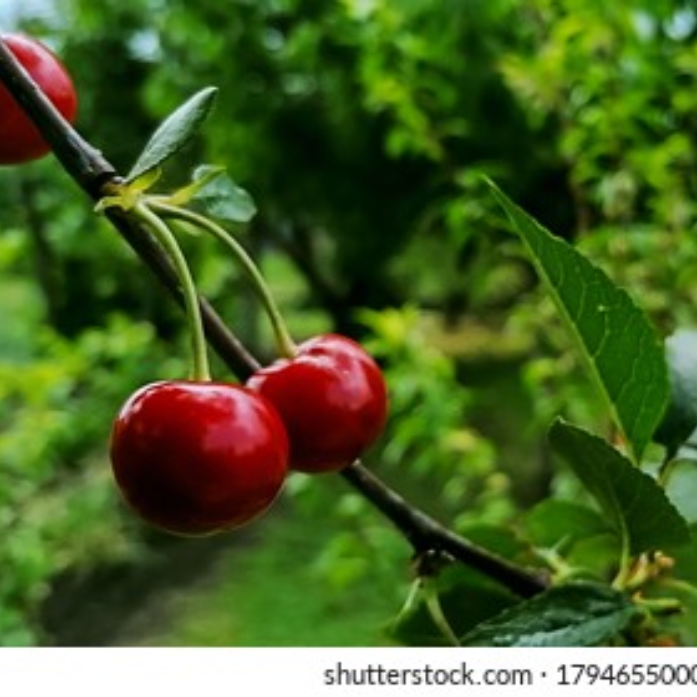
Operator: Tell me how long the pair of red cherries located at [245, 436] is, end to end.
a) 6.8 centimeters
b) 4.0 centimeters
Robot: b) 4.0 centimeters
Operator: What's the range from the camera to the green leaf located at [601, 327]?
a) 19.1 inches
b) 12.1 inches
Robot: b) 12.1 inches
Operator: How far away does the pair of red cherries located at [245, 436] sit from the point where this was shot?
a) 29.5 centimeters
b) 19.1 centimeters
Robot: a) 29.5 centimeters
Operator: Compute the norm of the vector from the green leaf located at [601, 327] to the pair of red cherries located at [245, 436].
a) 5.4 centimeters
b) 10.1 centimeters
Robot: a) 5.4 centimeters
